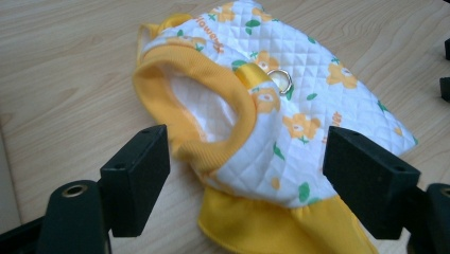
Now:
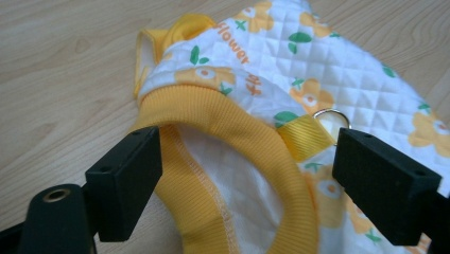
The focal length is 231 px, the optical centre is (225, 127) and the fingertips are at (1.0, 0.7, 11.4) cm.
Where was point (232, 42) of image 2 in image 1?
[206, 28]
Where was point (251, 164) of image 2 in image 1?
[217, 94]
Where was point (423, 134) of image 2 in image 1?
[335, 76]
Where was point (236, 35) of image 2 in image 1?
[208, 23]
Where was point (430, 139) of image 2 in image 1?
[339, 79]
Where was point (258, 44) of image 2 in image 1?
[225, 30]
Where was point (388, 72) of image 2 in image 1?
[311, 40]
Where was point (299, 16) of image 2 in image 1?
[252, 10]
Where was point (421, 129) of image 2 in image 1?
[334, 73]
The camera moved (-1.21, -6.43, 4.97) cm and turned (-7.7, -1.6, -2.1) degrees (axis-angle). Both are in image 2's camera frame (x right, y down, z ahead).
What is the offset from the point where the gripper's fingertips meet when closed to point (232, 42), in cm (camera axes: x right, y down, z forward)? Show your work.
Match in image 1: (206, 28)
Lens distortion: small
Without the rotation = (206, 28) rotated by (7.7, 1.6, 2.1) degrees = (216, -12)
Shift in y = -12 − 42 = -54 px
Pixels from centre = -12 − 127 = -139 px
Depth = (focal length × move down − pixels from centre × move ahead) ÷ shift = (231 × (-6.43) − (-139) × 4.97) ÷ (-54) = (-1485.33 − (-690.83)) ÷ (-54) = -794.5 ÷ (-54) = 14.7 cm
Right of the camera = (x − centre x) × depth ÷ focal length = (232 − 225) × 14.7 ÷ 231 = 0.4 cm
Down from the camera = (y − centre y) × depth ÷ focal length = (42 − 127) × 14.7 ÷ 231 = -5.4 cm
Offset = (right, down, depth) − fingertips = (0.4, -5.4, 14.7) − (1.0, 0.7, 11.4) = (-0.6, -6.1, 3.3) cm
If I closed now, would that point be between the fingertips? no
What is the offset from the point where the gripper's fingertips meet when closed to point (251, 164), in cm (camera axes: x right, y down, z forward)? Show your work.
Match in image 1: (217, 94)
Lens distortion: small
Without the rotation = (217, 94) rotated by (7.7, 1.6, 2.1) degrees = (225, 61)
Shift in y = 61 − 164 = -103 px
Pixels from centre = 61 − 127 = -66 px
Depth = (focal length × move down − pixels from centre × move ahead) ÷ shift = (231 × (-6.43) − (-66) × 4.97) ÷ (-103) = (-1485.33 − (-328.02)) ÷ (-103) = -1157.31 ÷ (-103) = 11.2 cm
Right of the camera = (x − centre x) × depth ÷ focal length = (251 − 225) × 11.2 ÷ 231 = 1.3 cm
Down from the camera = (y − centre y) × depth ÷ focal length = (164 − 127) × 11.2 ÷ 231 = 1.8 cm
Offset = (right, down, depth) − fingertips = (1.3, 1.8, 11.2) − (1.0, 0.7, 11.4) = (0.3, 1.1, -0.2) cm
If I closed now, would that point be between the fingertips? maybe
